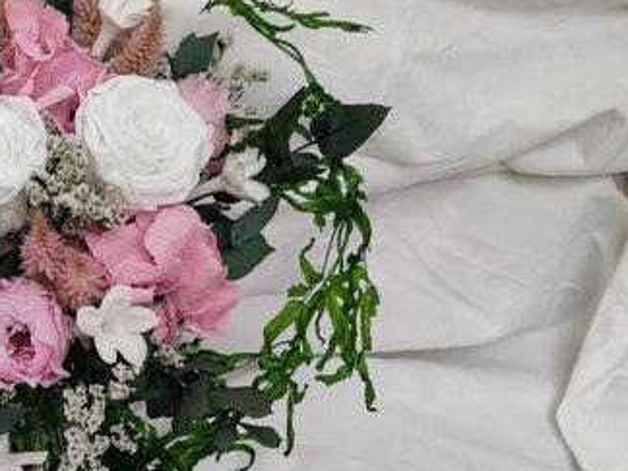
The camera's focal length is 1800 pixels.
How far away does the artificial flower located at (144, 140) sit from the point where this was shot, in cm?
78.3
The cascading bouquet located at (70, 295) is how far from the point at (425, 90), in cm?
28.5
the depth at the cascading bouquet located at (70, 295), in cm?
80.6
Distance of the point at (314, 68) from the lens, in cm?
96.9
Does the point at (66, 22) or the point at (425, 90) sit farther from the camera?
point at (425, 90)
